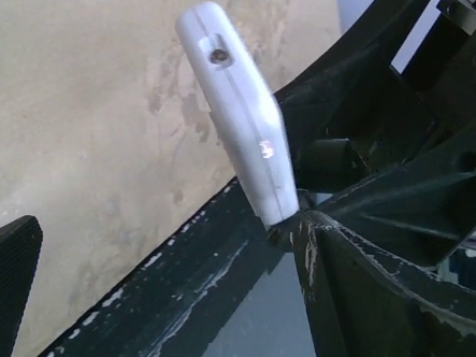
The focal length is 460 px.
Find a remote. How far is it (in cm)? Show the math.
Position in the image: (240, 112)
Edge pixels: (215, 124), (274, 97)
Span in the image = √((274 - 215)² + (124 - 97)²) = 65 px
Actual span ≈ 1.9 cm
Distance = focal length · actual span / span in the image = 460 · 1.9 / 65 = 13.4 cm
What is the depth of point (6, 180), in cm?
25.6
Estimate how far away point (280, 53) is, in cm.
53.2
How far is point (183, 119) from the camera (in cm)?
38.6
